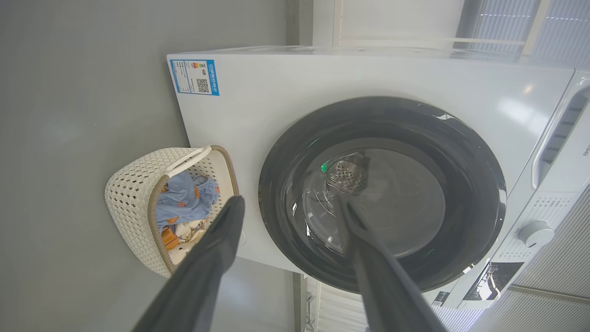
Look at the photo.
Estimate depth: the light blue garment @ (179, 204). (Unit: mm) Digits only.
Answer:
422
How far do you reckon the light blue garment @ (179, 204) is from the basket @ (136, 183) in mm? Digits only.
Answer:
84
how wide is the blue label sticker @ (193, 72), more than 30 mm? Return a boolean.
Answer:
true
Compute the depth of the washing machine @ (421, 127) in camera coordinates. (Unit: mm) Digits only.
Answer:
356
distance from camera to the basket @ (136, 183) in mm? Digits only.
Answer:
366
